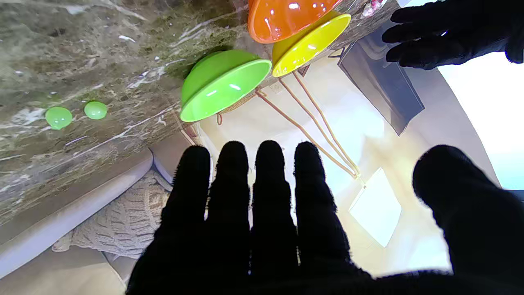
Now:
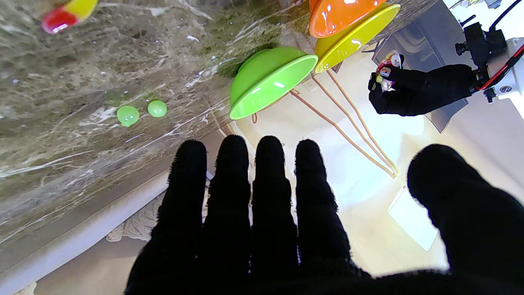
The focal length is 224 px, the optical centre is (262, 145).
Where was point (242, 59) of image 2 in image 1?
[192, 61]
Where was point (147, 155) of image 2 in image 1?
[97, 158]
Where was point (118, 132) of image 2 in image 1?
[53, 135]
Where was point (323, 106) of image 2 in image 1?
[289, 108]
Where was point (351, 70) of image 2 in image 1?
[317, 74]
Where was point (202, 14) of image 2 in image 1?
[132, 14]
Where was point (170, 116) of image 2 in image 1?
[116, 118]
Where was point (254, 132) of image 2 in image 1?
[218, 133]
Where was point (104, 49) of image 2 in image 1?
[15, 47]
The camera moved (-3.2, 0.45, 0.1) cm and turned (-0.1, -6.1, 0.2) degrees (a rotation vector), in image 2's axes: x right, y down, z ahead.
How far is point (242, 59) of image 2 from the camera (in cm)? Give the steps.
Same point in image 1: (192, 61)
Lens distortion: small
With the camera's turn undone = (192, 61) rotated by (0.1, 6.1, -0.2) degrees = (217, 63)
Shift in x = 217 - 242 = -25 px
Pixels from centre = 217 - 262 = -45 px
Depth = (focal length · move right - pixels from centre · move ahead) / shift = (224 · (-3.2) - (-45) · 0.1) / (-25) = (-716.8 - (-4.5)) / (-25) = -712.3 / (-25) = 28.5 cm
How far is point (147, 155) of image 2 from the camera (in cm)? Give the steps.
Same point in image 1: (97, 158)
Lens distortion: small
With the camera's turn undone = (97, 158) rotated by (0.1, 6.1, -0.2) degrees = (131, 157)
Shift in x = 131 - 147 = -16 px
Pixels from centre = 131 - 262 = -131 px
Depth = (focal length · move right - pixels from centre · move ahead) / shift = (224 · (-3.2) - (-131) · 0.1) / (-16) = (-716.8 - (-13.1)) / (-16) = -703.7 / (-16) = 44.0 cm
